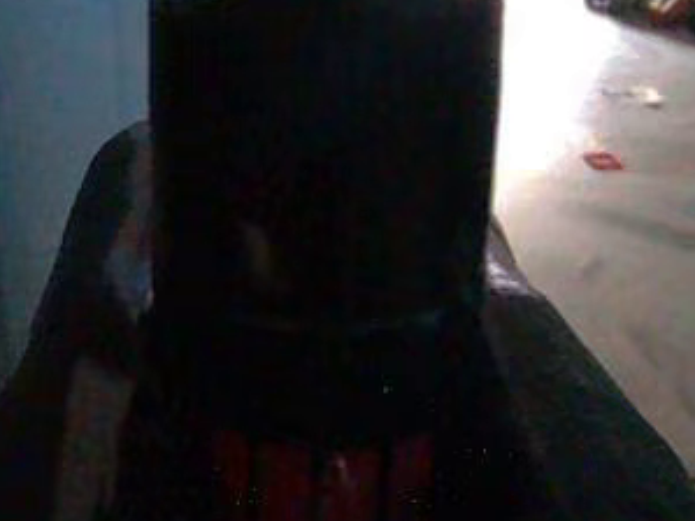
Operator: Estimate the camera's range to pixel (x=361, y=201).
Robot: 60 mm
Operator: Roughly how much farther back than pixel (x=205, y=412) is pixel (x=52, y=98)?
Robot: 608 mm
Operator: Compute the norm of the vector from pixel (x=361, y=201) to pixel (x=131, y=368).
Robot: 19 mm
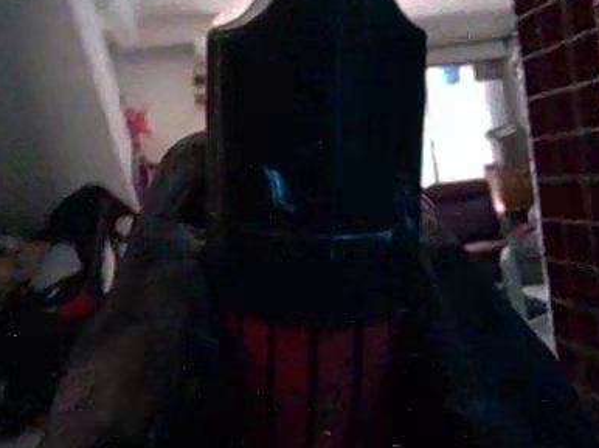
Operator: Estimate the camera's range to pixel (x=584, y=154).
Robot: 670 mm
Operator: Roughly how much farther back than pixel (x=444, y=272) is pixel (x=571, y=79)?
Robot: 601 mm
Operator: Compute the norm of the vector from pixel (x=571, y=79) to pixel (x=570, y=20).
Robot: 60 mm
